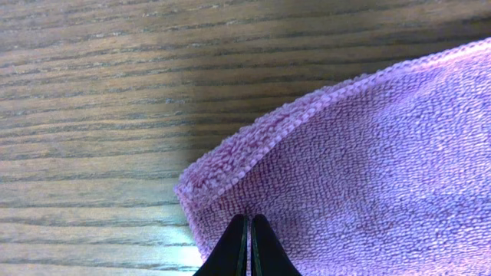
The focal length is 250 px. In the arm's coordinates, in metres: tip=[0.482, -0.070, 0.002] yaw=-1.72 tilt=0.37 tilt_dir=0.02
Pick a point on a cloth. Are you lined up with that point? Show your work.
Cloth: pixel (368, 169)
Where the gripper would land: (246, 216)
Gap right in the image ~ 0.045 m
Gap up in the image ~ 0.023 m
Image right, in the arm's axes = (cos(yaw), sin(yaw)) = (cos(-1.72), sin(-1.72)) = (-0.149, -0.989)
Image up, in the arm's axes = (-sin(yaw), cos(yaw)) = (0.989, -0.149)
Move = gap right * image right + gap up * image up = 0.045 * (-0.149, -0.989) + 0.023 * (0.989, -0.149) = (0.016, -0.048) m
Goal = tip + move = (0.482, -0.070) + (0.016, -0.048) = (0.498, -0.118) m
Distance to move = sqrt(0.016**2 + (-0.048)**2) = 0.051 m
Lined up (within 0.02 m)? 0.051 >= 0.02, so no
